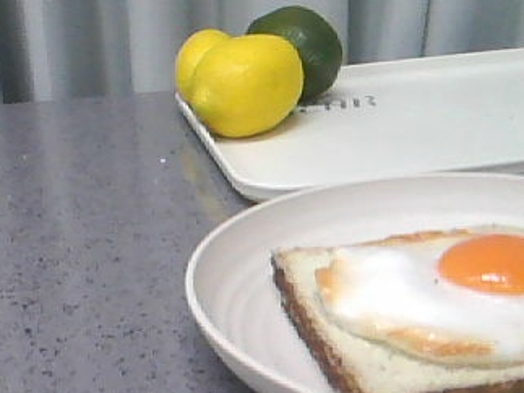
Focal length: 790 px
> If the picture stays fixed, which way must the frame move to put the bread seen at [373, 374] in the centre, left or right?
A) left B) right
B) right
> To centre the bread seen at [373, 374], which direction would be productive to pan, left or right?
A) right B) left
A) right
